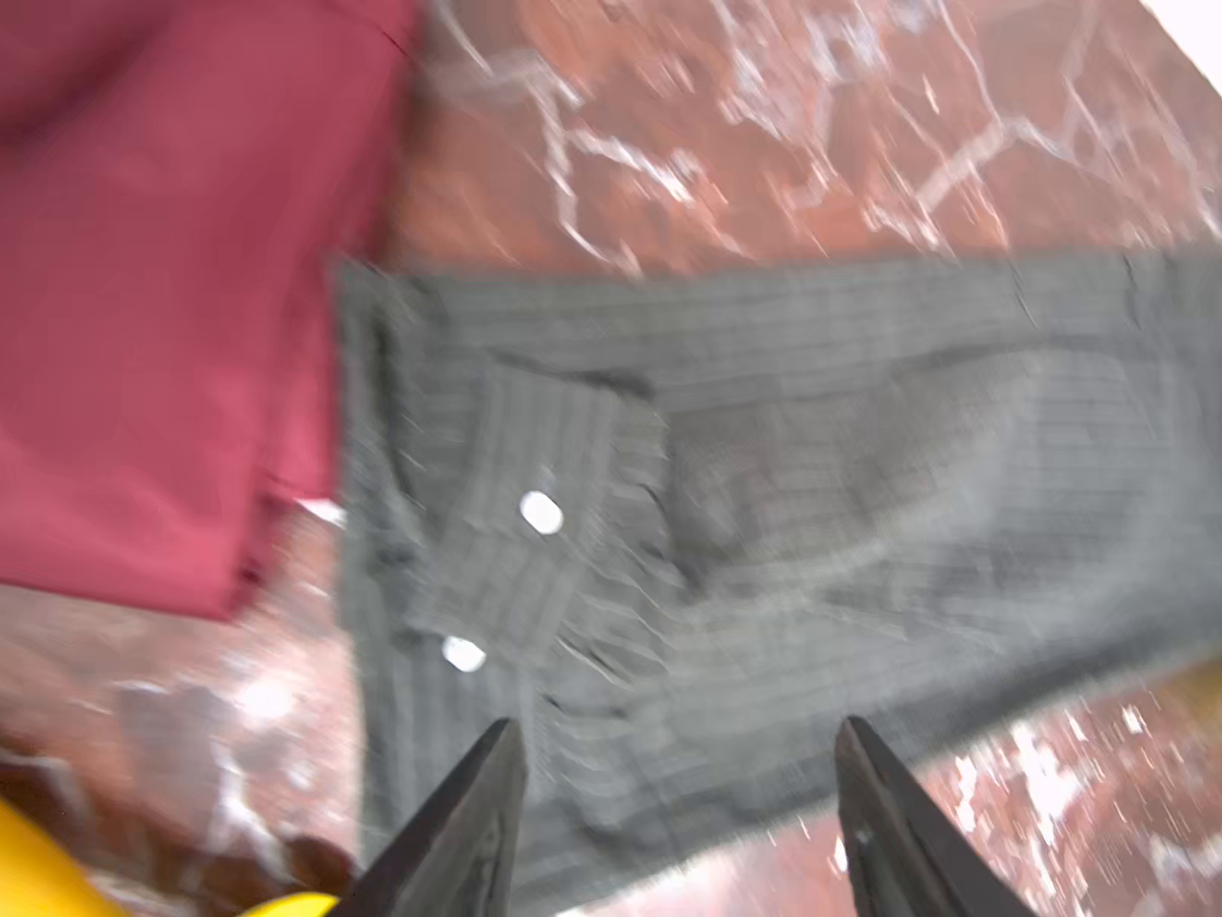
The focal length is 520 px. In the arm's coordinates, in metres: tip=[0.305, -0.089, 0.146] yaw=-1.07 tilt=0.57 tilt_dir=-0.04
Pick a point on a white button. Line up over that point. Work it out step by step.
White button: at (542, 513)
Going straight down, the gripper lands at: (578, 592)
Gap right in the picture ≈ -0.016 m
Gap up in the picture ≈ 0.031 m
Picture right, in the arm's axes = (cos(yaw), sin(yaw)) = (cos(-1.07), sin(-1.07)) = (0.480, -0.877)
Picture up, in the arm's axes = (-sin(yaw), cos(yaw)) = (0.877, 0.480)
Move = gap right × picture right + gap up × picture up = -0.016 × (0.480, -0.877) + 0.031 × (0.877, 0.480) = (0.020, 0.029) m
New position = tip + move = (0.305, -0.089) + (0.020, 0.029) = (0.325, -0.060) m
Length of the move = √(0.020² + 0.029²) = 0.035 m
Already lined up (within 0.02 m)? 0.035 ≥ 0.02, so no
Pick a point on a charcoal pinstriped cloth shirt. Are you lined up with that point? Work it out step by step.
Charcoal pinstriped cloth shirt: at (1057, 510)
Going straight down, the gripper lands at: (578, 592)
Gap right in the picture ≈ 0.265 m
Gap up in the picture ≈ 0.025 m
Picture right, in the arm's axes = (cos(yaw), sin(yaw)) = (cos(-1.07), sin(-1.07)) = (0.480, -0.877)
Picture up, in the arm's axes = (-sin(yaw), cos(yaw)) = (0.877, 0.480)
Move = gap right × picture right + gap up × picture up = 0.265 × (0.480, -0.877) + 0.025 × (0.877, 0.480) = (0.149, -0.220) m
New position = tip + move = (0.305, -0.089) + (0.149, -0.220) = (0.454, -0.309) m
Length of the move = √(0.149² + (-0.220)²) = 0.266 m
Lined up (within 0.02 m)? 0.266 ≥ 0.02, so no
